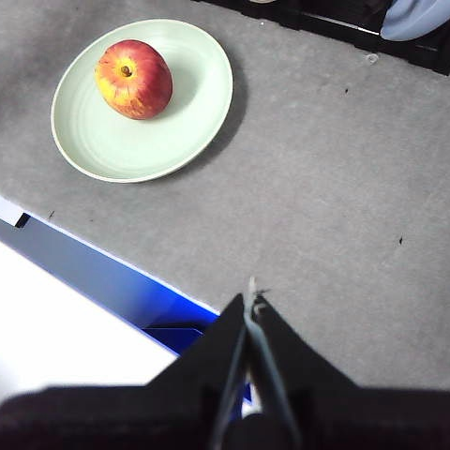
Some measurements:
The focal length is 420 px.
(1) Given the location of the pale green plate at [112, 144], what camera-frame translation (left/right, up/down, forward/back) would bring the red apple at [135, 79] to it? I need it in centimeters. Count right and up and forward as positive. Answer in JSON.
Solution: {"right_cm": -3.9, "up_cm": -5.2, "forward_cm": 5.3}
(2) Is the red apple slimmer than 3 centimetres? Answer in JSON.
Solution: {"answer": false}
